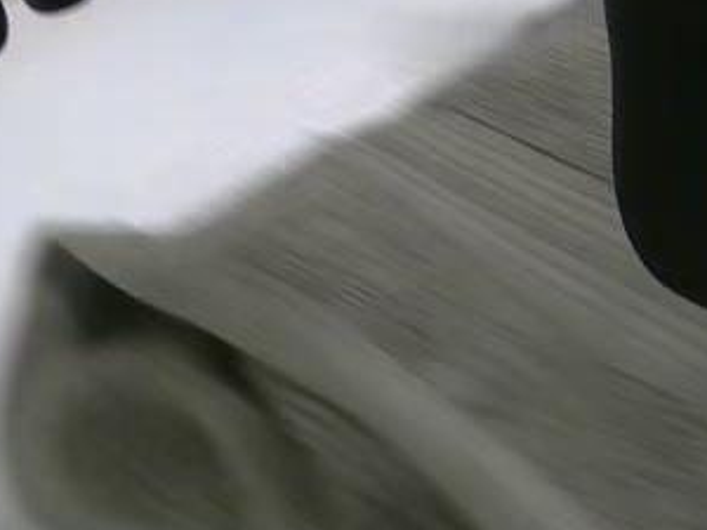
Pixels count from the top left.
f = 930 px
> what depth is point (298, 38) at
0.450 m
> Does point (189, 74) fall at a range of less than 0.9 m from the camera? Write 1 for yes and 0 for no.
1
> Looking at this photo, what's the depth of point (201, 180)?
0.344 m
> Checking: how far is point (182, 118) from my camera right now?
0.395 m
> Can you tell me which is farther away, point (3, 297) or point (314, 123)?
point (314, 123)
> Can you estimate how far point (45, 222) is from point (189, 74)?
0.130 m
